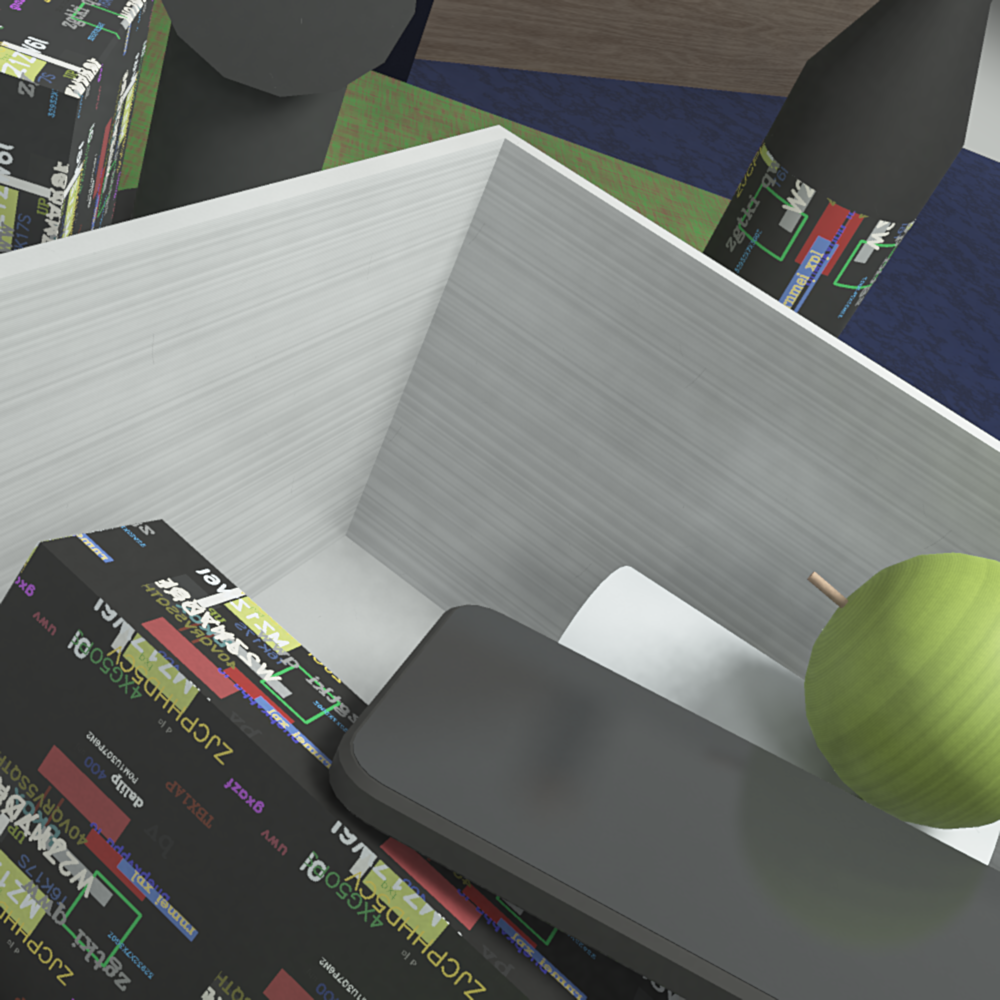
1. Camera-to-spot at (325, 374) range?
roughly 34 centimetres
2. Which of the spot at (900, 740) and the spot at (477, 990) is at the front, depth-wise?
the spot at (477, 990)
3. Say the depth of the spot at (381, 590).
roughly 43 centimetres
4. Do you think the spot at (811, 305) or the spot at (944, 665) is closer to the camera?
the spot at (944, 665)
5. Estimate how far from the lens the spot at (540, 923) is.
roughly 20 centimetres
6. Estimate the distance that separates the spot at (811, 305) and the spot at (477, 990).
roughly 40 centimetres
